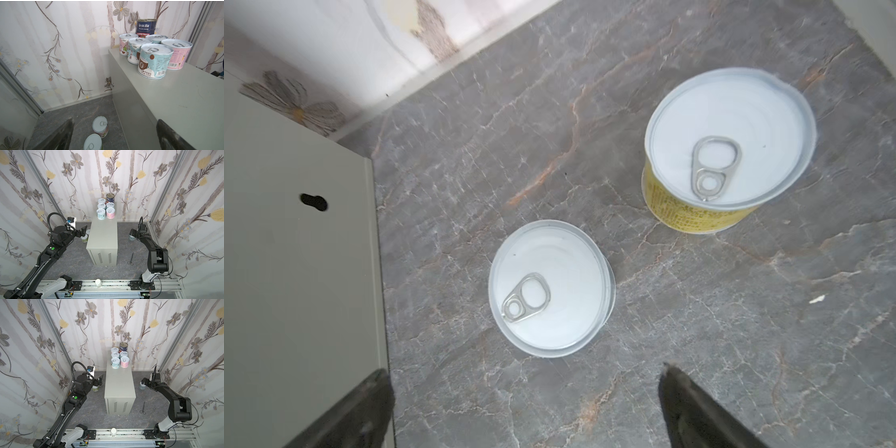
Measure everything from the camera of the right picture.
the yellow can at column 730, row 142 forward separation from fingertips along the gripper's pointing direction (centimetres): 8.6
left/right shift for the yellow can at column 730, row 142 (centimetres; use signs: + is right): 11.0
